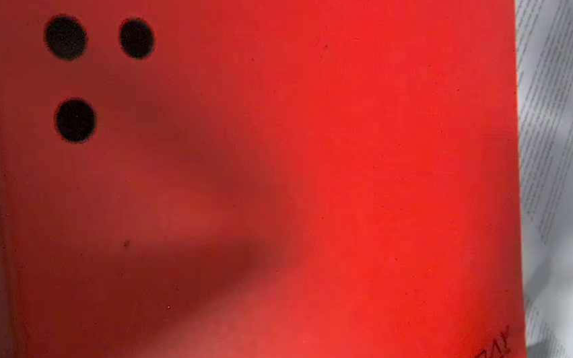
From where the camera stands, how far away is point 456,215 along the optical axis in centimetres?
19.1

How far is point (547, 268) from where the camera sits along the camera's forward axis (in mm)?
319

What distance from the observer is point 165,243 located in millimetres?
97

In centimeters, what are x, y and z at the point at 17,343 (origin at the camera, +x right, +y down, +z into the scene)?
(-4.9, 2.8, 7.8)

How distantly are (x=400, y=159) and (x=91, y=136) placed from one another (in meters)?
0.107

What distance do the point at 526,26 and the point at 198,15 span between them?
0.242 m

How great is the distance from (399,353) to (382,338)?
1.1 centimetres

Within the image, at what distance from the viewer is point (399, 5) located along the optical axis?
0.512 ft

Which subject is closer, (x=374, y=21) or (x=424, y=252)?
(x=374, y=21)

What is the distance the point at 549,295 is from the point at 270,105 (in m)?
0.275

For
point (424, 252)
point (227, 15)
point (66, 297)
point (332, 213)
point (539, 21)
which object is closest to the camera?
point (66, 297)

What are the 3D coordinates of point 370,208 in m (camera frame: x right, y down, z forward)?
(0.024, 0.008, 0.150)

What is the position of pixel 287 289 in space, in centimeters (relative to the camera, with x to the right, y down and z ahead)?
(-0.1, 2.7, 12.5)

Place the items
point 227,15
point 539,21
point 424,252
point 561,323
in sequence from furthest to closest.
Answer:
point 561,323
point 539,21
point 424,252
point 227,15

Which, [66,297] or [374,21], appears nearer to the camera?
[66,297]

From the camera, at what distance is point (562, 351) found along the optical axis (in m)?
0.344

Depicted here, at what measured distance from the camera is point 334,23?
0.134 meters

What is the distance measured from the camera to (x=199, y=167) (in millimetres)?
103

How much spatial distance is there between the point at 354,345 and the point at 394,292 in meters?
0.024

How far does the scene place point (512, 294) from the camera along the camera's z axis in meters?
0.231

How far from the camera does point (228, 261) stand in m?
0.110

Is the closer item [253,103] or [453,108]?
[253,103]

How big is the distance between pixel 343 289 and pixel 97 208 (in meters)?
0.081
